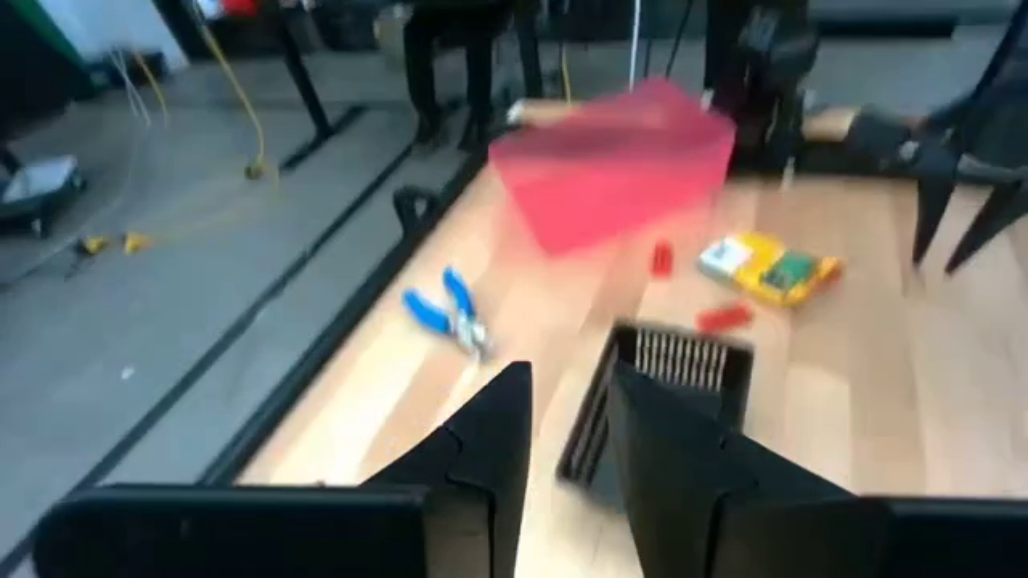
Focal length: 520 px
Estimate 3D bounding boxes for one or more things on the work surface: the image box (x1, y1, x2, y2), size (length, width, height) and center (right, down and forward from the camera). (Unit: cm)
1. blue-handled pliers: [402, 267, 492, 358], [11.6, 6.5, 2.1], [-6.6, 3.2, 55.6] cm

